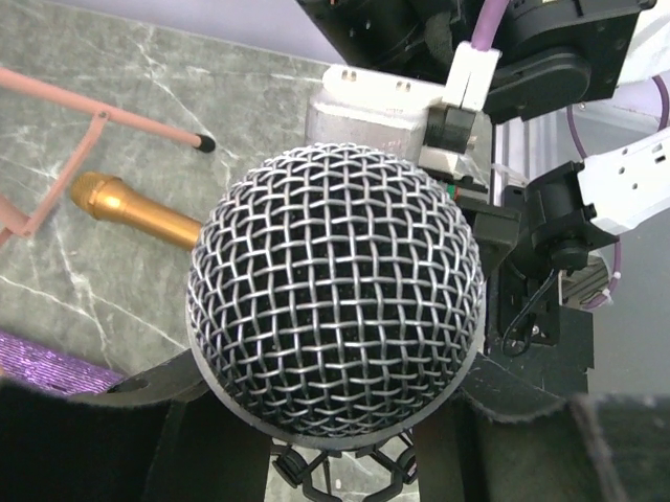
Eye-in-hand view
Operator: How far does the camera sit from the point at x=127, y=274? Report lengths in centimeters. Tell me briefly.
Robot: The point at x=127, y=274 appears at a camera distance of 48.6 cm.
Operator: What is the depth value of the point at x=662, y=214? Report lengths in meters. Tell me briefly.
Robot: Measured from the camera, the point at x=662, y=214 is 0.573 m away.
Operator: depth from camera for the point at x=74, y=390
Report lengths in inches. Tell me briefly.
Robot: The point at x=74, y=390 appears at a camera distance of 15.9 in.
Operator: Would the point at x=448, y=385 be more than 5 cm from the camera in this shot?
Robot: yep
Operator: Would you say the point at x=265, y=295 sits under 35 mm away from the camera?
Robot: nope
